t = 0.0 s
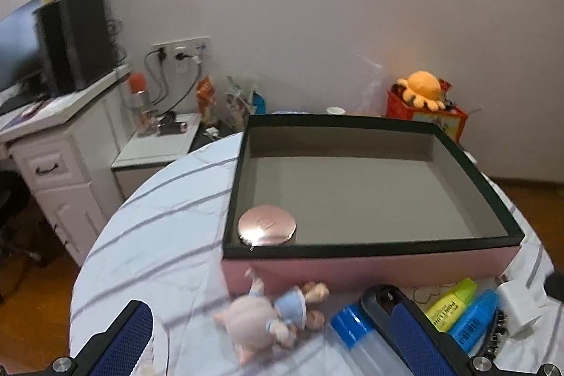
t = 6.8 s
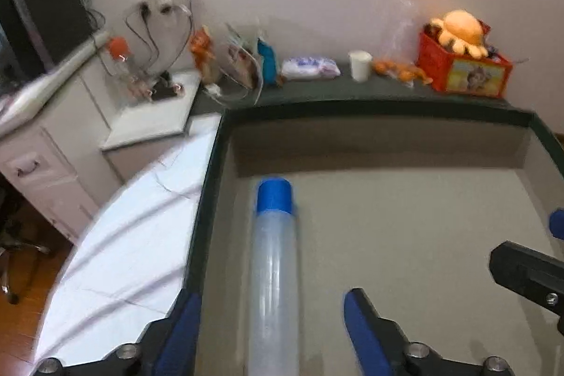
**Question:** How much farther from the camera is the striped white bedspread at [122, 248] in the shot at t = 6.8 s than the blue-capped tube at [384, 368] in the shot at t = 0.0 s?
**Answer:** 2.9 cm

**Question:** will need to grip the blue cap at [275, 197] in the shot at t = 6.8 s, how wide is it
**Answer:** 2.2 cm

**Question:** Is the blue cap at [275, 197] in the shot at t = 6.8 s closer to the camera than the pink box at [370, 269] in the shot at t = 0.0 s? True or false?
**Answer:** true

